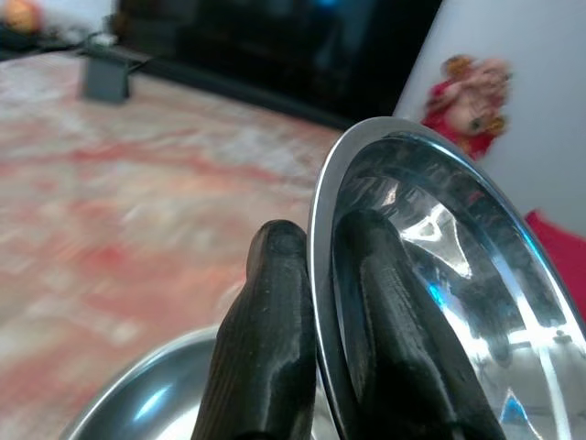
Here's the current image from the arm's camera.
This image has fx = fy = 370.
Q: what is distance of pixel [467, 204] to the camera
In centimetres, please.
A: Somewhere near 16.2 cm.
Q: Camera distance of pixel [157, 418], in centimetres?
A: I'd estimate 18.7 cm.
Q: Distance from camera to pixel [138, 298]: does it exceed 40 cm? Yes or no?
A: No
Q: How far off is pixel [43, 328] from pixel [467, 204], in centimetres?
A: Estimated: 25.9 cm.
